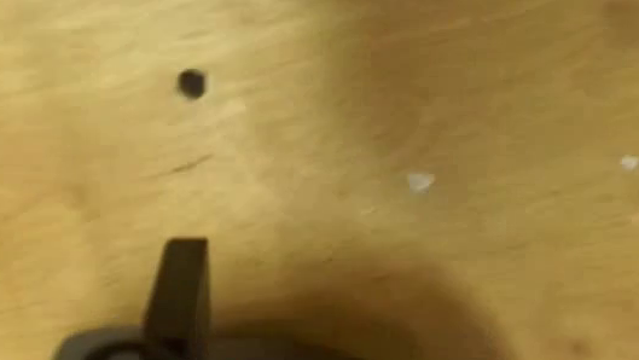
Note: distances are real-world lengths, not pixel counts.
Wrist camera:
Going straight from pixel (131,204) to pixel (248,138) covers 45mm.
The camera sees pixel (167,30) at a depth of 268mm.
The scene depth at pixel (248,138) is 277mm.
Measured from the camera, pixel (391,10) is 262mm away.
The segment joining pixel (342,241) and pixel (167,30) has a length of 86mm.
Pixel (521,176) is at a depth of 275mm.
